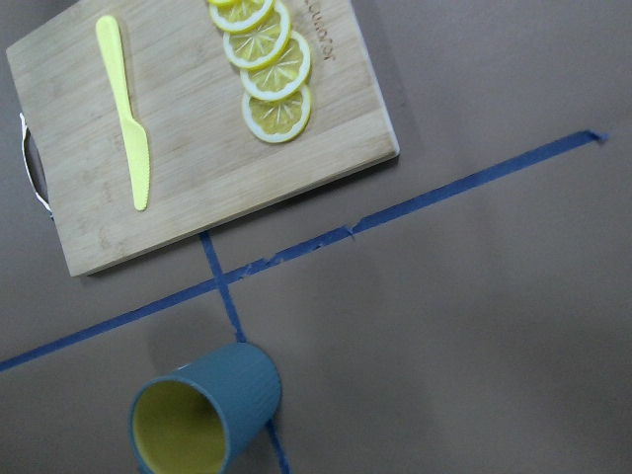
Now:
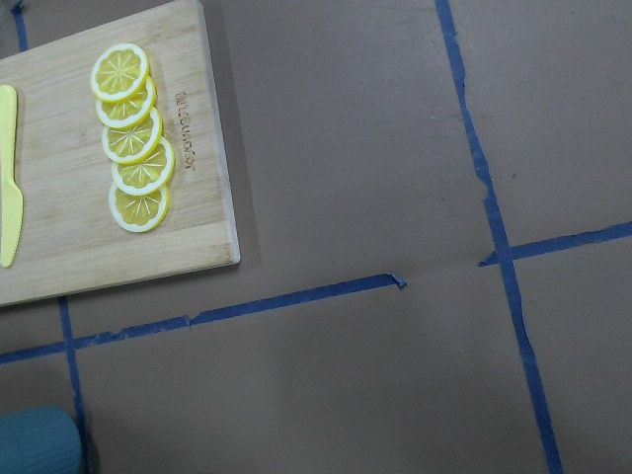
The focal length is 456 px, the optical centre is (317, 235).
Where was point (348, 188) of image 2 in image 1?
[518, 43]
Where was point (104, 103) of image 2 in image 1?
[219, 7]
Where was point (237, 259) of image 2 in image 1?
[398, 150]
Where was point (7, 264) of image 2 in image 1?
[142, 206]
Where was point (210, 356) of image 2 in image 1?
[382, 263]
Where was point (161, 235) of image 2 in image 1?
[308, 140]
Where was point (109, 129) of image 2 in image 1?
[230, 35]
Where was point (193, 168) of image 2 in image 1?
[333, 57]
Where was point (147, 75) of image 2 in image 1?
out of view
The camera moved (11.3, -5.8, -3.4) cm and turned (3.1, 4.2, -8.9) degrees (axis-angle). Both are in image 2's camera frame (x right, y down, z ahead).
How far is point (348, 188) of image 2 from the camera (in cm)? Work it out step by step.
Same point in image 1: (518, 43)
Lens distortion: small
With the camera's turn undone = (518, 43) rotated by (-3.1, -4.2, 8.9) degrees = (500, 106)
Parallax in x = 500 - 348 = 152 px
Pixels from centre = 500 - 317 = 183 px
Depth = (focal length × move right - pixels from centre × move ahead) / parallax = (456 × 11.3 - 183 × (-3.4)) / 152 = (5152.8 - (-622.2)) / 152 = 5775 / 152 = 38.0 cm
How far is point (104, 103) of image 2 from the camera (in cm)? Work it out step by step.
Same point in image 1: (219, 7)
Lens distortion: small
With the camera's turn undone = (219, 7) rotated by (-3.1, -4.2, 8.9) degrees = (221, 19)
Parallax in x = 221 - 104 = 117 px
Pixels from centre = 221 - 317 = -96 px
Depth = (focal length × move right - pixels from centre × move ahead) / parallax = (456 × 11.3 - (-96) × (-3.4)) / 117 = (5152.8 - 326.4) / 117 = 4826.4 / 117 = 41.3 cm
